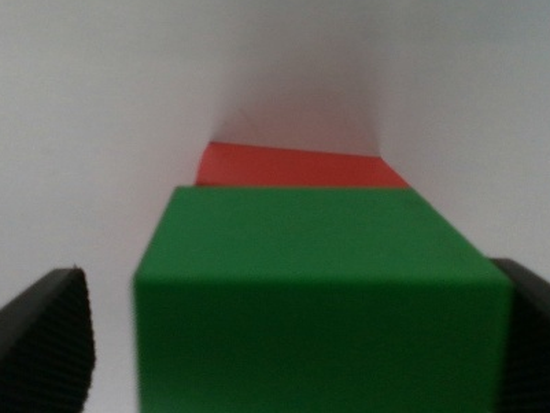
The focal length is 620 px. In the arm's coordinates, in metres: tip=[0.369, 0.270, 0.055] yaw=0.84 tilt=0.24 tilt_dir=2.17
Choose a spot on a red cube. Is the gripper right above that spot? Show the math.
Red cube: at (291, 166)
Spot straight below the gripper: (287, 336)
Error right in the image ≈ 0.006 m
Error up in the image ≈ 0.028 m
Image right, in the arm's axes = (cos(yaw), sin(yaw)) = (cos(0.84), sin(0.84)) = (0.667, 0.745)
Image up, in the arm's axes = (-sin(yaw), cos(yaw)) = (-0.745, 0.667)
Move = error right × image right + error up × image up = 0.006 × (0.667, 0.745) + 0.028 × (-0.745, 0.667) = (-0.017, 0.023) m
Goal = tip + move = (0.369, 0.270) + (-0.017, 0.023) = (0.352, 0.293) m
Distance to move = √((-0.017)² + 0.023²) = 0.029 m
Lined up (within 0.02 m)? 0.029 ≥ 0.02, so no
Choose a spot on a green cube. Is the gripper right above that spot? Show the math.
Green cube: at (320, 290)
Spot straight below the gripper: (287, 336)
Error right in the image ≈ 0.002 m
Error up in the image ≈ 0.018 m
Image right, in the arm's axes = (cos(yaw), sin(yaw)) = (cos(0.84), sin(0.84)) = (0.667, 0.745)
Image up, in the arm's axes = (-sin(yaw), cos(yaw)) = (-0.745, 0.667)
Move = error right × image right + error up × image up = 0.002 × (0.667, 0.745) + 0.018 × (-0.745, 0.667) = (-0.012, 0.013) m
Goal = tip + move = (0.369, 0.270) + (-0.012, 0.013) = (0.357, 0.283) m
Distance to move = √((-0.012)² + 0.013²) = 0.018 m
Lined up (within 0.02 m)? 0.018 < 0.02, so yes
